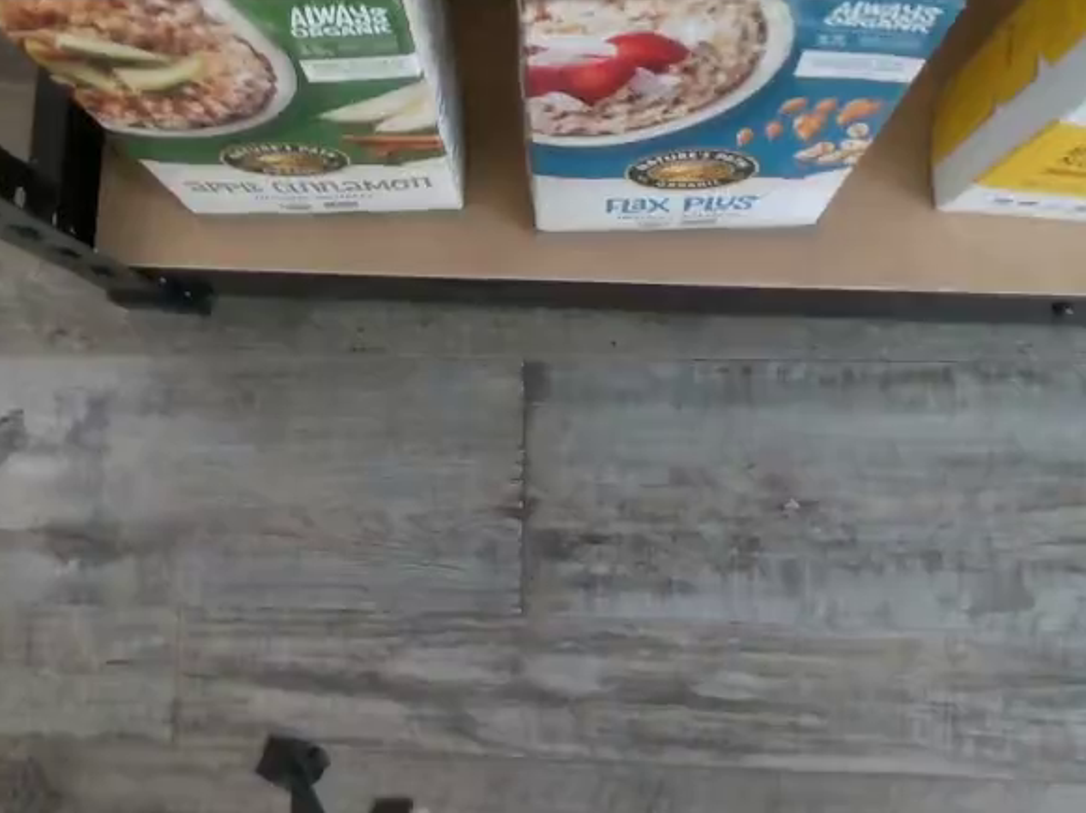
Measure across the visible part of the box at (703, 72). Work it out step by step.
Real size: about 12.3 cm
Opposite edges: (526, 72), (916, 72)
Size in pixels = 916 - 526 = 390 px
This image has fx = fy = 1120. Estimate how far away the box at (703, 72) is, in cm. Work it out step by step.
Distance = focal length * real size / size in pixels = 1120 * 12.3 / 390 = 35.3 cm
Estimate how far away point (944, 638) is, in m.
0.567
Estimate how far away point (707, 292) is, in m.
0.539
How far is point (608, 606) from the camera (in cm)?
57.8
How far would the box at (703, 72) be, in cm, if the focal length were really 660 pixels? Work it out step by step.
Distance = focal length * real size / size in pixels = 660 * 12.3 / 390 = 20.8 cm
